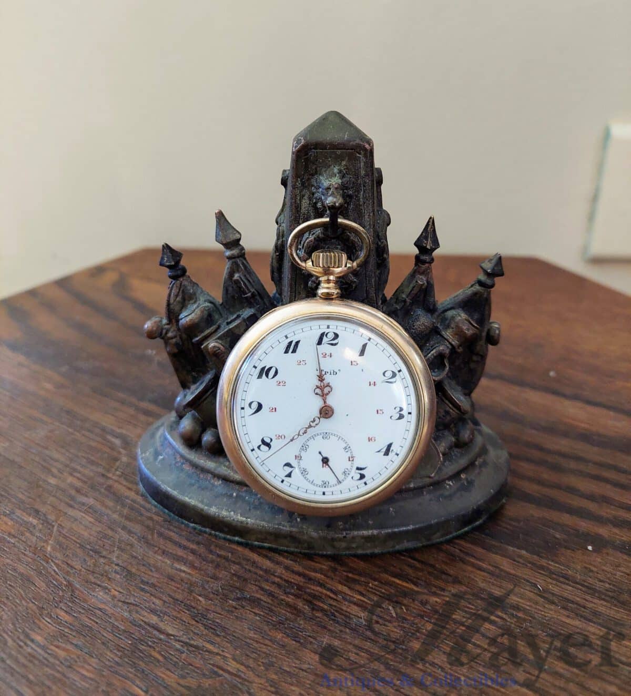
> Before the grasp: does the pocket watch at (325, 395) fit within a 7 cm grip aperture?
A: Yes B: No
A
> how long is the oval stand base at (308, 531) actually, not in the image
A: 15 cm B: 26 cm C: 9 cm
C
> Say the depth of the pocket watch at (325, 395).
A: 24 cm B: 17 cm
A
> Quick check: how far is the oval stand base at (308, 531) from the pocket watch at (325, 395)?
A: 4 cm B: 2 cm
A
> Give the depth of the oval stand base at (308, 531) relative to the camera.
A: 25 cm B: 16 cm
A
